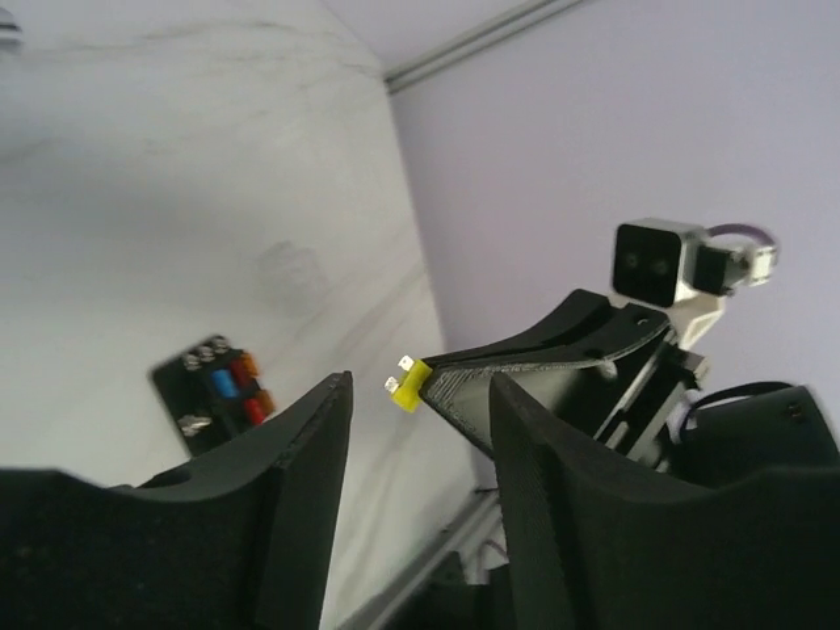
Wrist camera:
Operator: Estimate the left/right move needed to align the gripper with the red fuse @ (252,414). [centimetres] Positive means right.
Robot: -11.2
Operator: Robot, how far forward along the approach axis is the red fuse @ (252,414) from your fingertips? [centimetres]
Robot: 9.8
